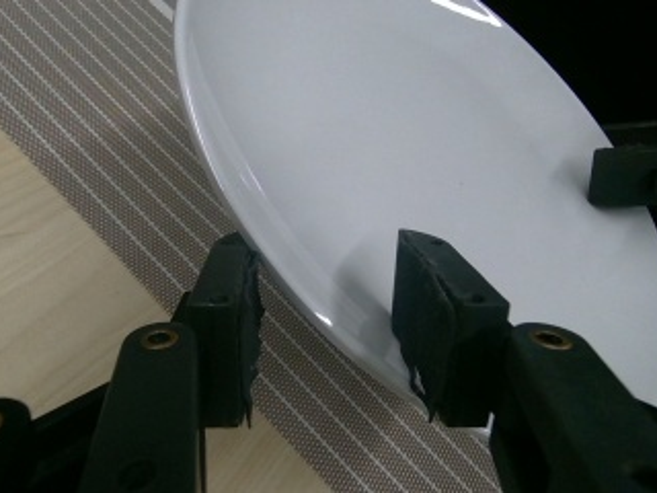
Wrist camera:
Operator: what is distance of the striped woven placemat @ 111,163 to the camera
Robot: Somewhere near 23.2 cm.
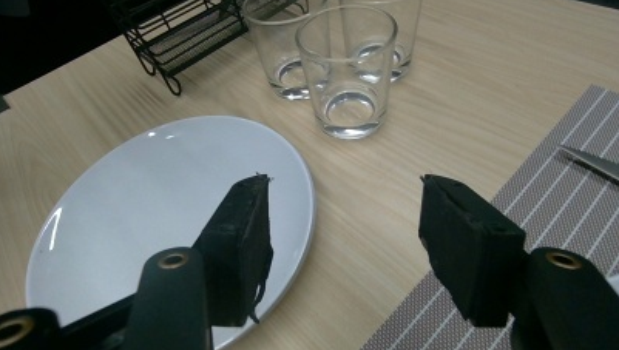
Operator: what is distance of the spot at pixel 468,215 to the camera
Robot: Somewhere near 7.5 cm.
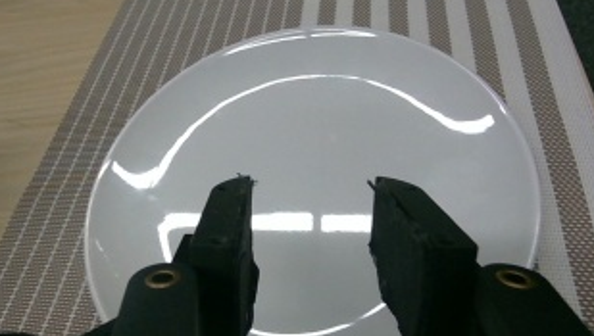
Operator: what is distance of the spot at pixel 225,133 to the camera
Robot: Somewhere near 22.8 cm.
